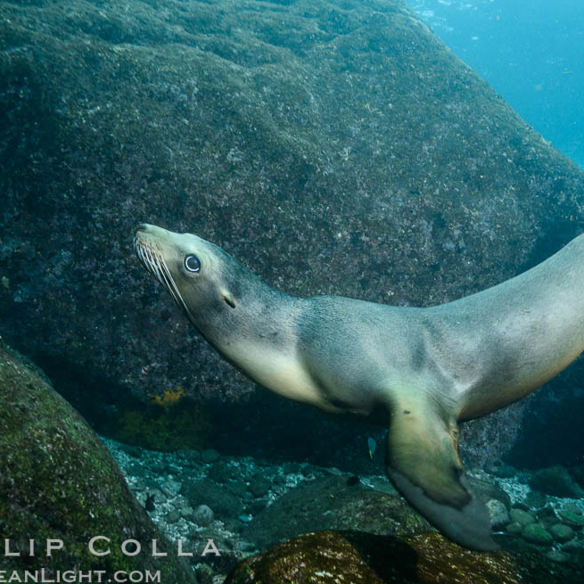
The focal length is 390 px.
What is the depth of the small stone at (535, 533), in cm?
361.5
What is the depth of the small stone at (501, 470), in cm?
468.8
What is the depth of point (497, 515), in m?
3.85
